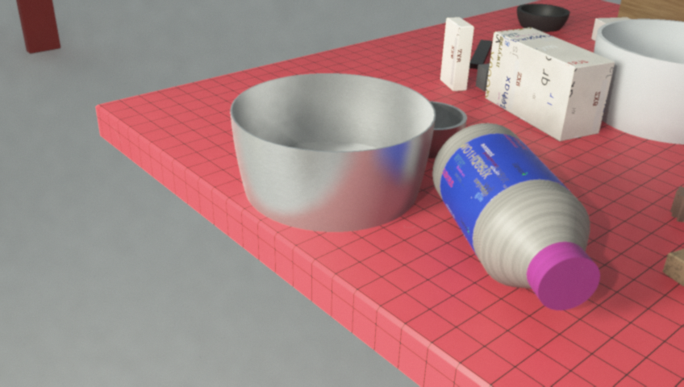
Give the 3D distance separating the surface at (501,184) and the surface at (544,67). 210 mm
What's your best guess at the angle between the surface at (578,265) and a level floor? 90°
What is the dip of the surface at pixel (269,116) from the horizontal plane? 83°
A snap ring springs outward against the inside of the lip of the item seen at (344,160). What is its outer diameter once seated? 124 mm
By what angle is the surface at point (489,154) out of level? 22°
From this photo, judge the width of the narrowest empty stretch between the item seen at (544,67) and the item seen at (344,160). 126 mm
